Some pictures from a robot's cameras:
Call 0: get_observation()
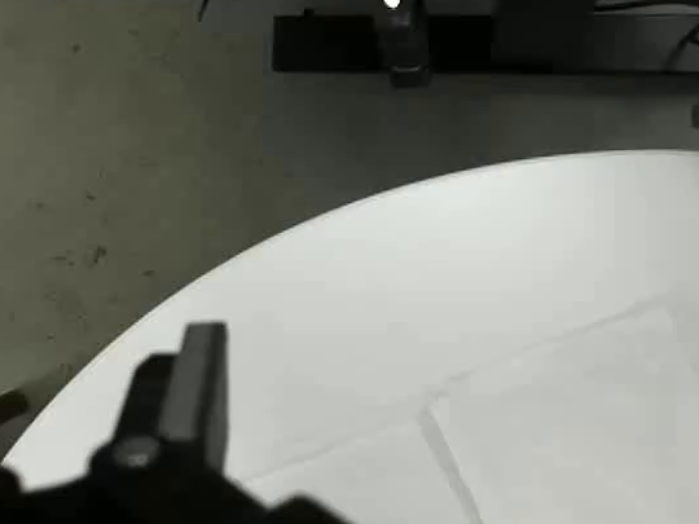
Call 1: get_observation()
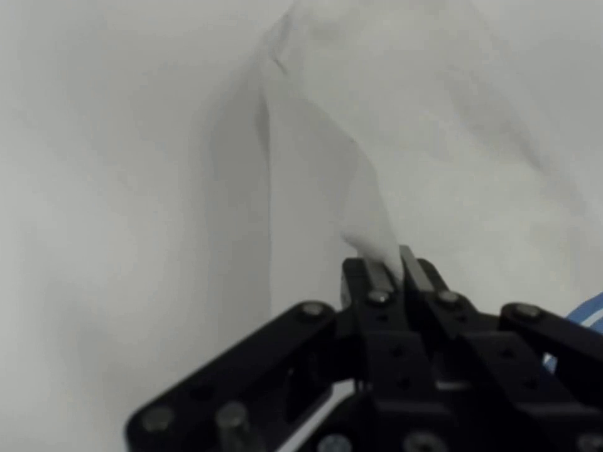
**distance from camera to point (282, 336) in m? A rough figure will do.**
0.1

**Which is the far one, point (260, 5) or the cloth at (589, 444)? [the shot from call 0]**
point (260, 5)

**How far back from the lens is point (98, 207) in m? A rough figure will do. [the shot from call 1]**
0.2

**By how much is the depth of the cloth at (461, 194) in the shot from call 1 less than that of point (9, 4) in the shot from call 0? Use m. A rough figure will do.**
1.1

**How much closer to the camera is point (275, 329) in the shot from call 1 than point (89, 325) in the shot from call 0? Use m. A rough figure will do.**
1.2

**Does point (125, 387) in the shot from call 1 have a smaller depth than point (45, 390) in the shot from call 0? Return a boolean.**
True

